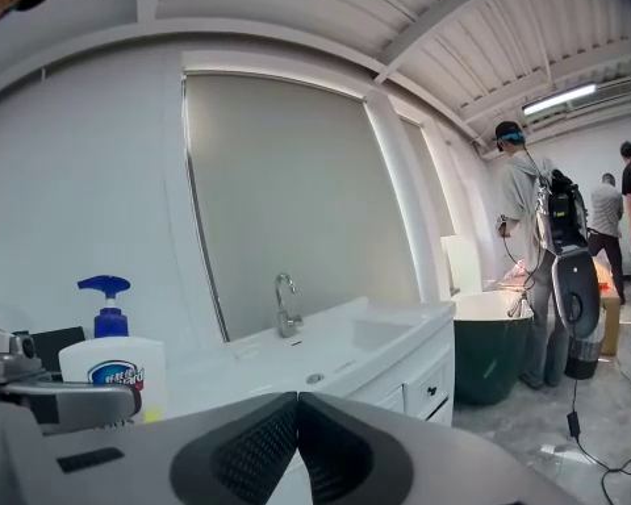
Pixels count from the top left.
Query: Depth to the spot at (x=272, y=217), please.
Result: 1051mm
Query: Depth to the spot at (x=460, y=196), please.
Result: 2128mm
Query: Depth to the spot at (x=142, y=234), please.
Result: 618mm
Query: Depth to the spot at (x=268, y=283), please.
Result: 959mm
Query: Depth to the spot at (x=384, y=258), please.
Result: 1424mm
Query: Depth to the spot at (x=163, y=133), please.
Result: 716mm
